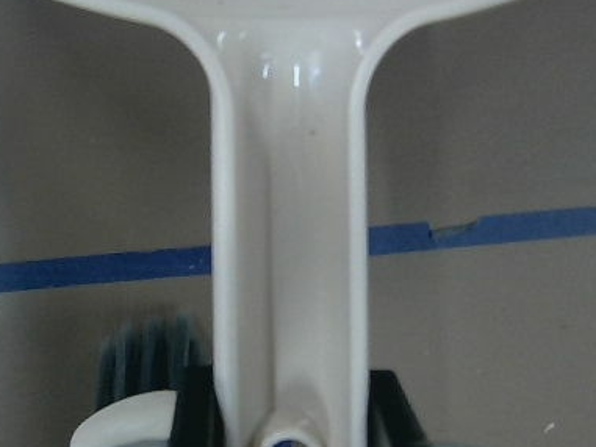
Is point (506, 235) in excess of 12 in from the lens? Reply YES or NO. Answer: NO.
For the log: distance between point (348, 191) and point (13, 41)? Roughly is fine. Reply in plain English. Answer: The segment joining point (348, 191) and point (13, 41) has a length of 5 in.
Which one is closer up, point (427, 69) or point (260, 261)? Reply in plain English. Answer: Of point (427, 69) and point (260, 261), nearest the camera position is point (260, 261).
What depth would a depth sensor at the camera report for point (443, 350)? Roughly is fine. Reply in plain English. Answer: Relative to the camera, point (443, 350) sits at a depth of 10 in.
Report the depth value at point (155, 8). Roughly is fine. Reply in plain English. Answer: The estimated depth of point (155, 8) from the camera is 5 in.
